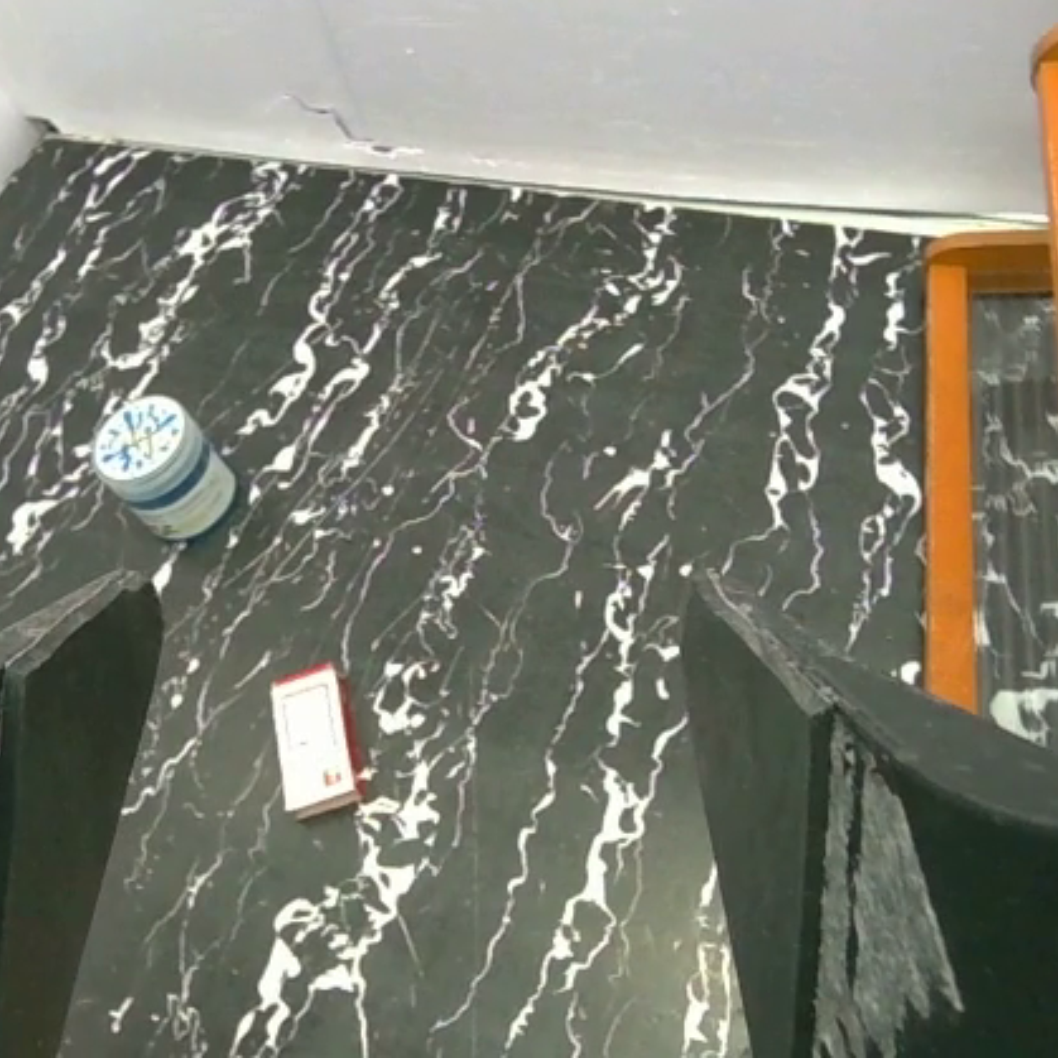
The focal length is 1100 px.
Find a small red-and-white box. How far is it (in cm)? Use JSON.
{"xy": [314, 731], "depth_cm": 57.8}
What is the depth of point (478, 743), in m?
0.564
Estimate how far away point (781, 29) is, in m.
0.622
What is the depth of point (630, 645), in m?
0.572
